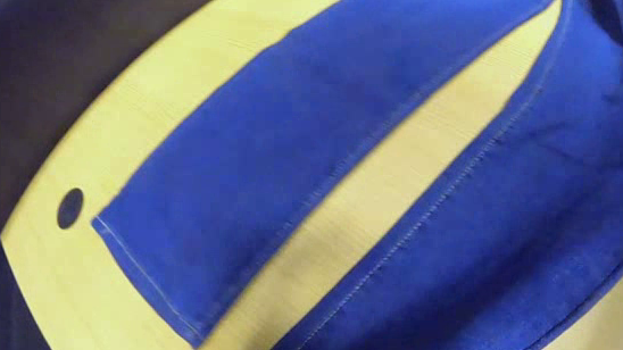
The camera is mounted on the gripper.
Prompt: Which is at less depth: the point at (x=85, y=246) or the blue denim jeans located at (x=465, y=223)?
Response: the blue denim jeans located at (x=465, y=223)

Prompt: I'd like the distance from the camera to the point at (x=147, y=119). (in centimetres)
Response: 41.2 centimetres

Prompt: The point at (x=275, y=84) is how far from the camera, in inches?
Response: 14.5 inches

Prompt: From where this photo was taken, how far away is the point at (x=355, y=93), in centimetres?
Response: 33.4 centimetres

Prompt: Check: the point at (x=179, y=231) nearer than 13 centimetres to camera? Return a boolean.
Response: false

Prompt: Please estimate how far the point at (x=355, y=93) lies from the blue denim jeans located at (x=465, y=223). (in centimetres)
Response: 17.0 centimetres

